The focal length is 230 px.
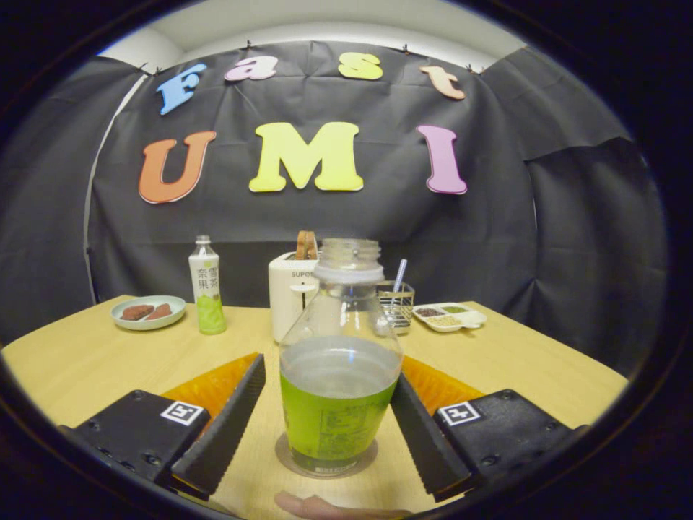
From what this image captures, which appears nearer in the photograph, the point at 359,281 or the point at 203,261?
the point at 359,281

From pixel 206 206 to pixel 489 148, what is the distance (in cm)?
103.8

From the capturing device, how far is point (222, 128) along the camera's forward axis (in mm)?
576

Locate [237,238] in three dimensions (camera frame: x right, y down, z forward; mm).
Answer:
(-309, -71, 609)

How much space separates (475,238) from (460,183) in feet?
0.705

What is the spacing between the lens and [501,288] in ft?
2.343

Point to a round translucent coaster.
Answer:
[282,450]

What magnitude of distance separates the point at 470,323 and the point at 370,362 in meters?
0.444

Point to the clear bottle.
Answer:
(340,375)

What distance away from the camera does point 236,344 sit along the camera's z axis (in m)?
0.364

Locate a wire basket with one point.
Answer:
(398,303)

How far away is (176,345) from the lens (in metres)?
0.315

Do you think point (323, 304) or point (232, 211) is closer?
point (323, 304)

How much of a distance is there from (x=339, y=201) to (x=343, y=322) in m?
0.582

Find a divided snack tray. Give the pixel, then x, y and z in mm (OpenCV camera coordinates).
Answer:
[450,316], at (245, 149, 492)

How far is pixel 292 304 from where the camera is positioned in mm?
347

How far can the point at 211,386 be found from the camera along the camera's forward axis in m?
0.087

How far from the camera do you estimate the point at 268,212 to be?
2.033 feet

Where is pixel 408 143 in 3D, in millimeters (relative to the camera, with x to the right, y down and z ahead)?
(211, -438, 655)

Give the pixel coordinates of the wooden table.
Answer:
(89, 361)

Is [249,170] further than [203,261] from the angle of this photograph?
Yes

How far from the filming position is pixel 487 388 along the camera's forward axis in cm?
23.0

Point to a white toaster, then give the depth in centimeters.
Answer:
(289, 296), 34.6 centimeters
